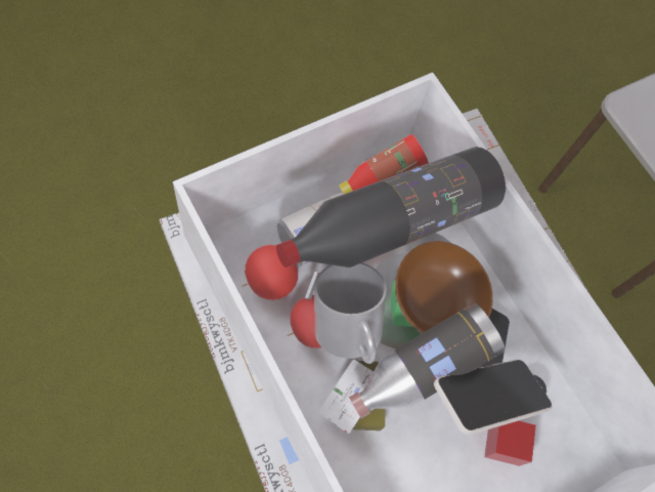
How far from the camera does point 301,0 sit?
2.40m

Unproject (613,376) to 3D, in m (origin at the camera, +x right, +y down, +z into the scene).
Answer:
(0.366, 0.167, 0.917)

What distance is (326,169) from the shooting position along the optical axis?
1.10 metres

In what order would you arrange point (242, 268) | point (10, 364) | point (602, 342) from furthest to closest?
point (10, 364), point (242, 268), point (602, 342)

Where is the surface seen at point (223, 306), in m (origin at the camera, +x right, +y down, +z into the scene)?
(-0.146, 0.085, 0.991)

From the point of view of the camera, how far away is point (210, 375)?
1.88 metres

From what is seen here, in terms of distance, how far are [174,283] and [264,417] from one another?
106.5cm

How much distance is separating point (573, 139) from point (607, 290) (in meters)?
0.51

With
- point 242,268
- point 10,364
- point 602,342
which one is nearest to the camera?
point 602,342

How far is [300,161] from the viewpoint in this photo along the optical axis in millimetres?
1024

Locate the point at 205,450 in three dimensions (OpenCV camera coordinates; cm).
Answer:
(-31.2, 52.1, 180.4)

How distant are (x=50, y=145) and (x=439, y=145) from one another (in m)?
1.44

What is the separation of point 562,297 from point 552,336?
90 mm

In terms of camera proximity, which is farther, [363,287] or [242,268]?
[242,268]

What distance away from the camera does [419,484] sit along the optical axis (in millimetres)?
953

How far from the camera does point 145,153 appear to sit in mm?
2120

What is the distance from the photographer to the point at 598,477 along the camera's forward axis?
3.217 feet

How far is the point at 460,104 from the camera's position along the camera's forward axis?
2.30 meters

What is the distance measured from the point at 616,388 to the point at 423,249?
30.5 cm

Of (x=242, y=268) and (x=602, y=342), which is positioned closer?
(x=602, y=342)

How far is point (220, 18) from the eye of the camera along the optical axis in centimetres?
234.2

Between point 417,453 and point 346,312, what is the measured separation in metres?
0.22
